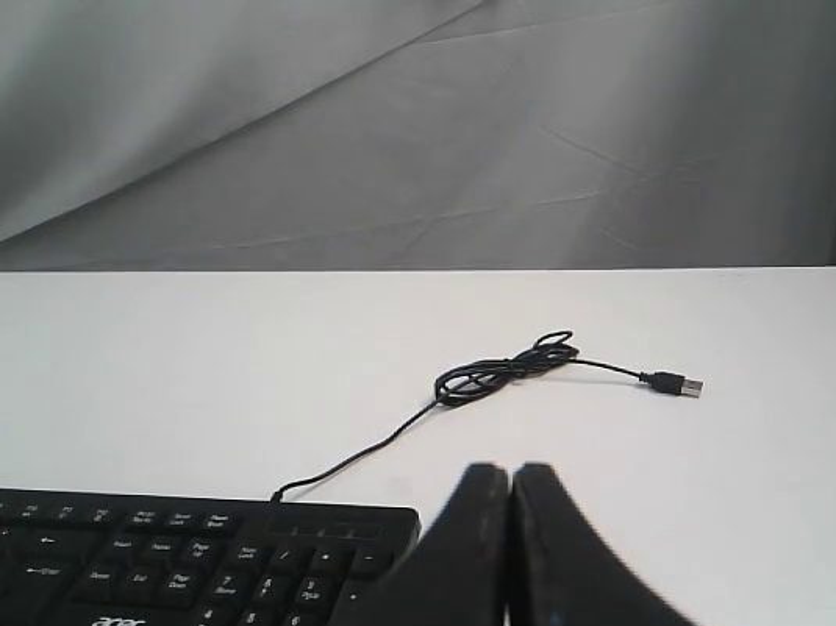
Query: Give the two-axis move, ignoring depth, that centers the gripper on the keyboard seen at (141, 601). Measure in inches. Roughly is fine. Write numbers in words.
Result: Six inches to the left; six inches down
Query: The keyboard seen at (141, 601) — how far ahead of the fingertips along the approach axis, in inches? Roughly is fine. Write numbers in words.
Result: Seven inches
